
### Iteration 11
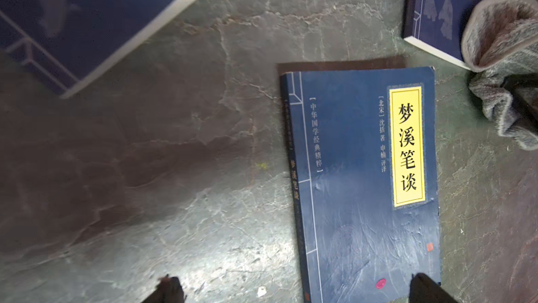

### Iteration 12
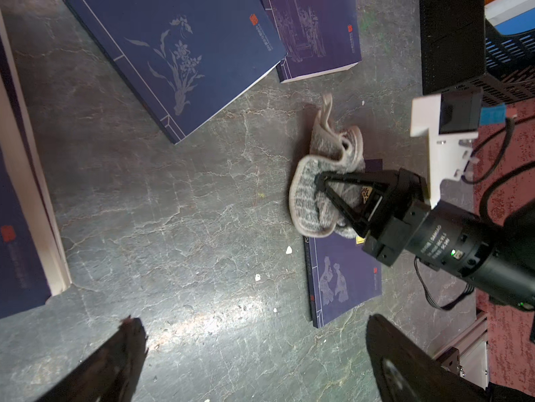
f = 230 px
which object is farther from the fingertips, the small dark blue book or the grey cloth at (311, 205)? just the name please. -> small dark blue book
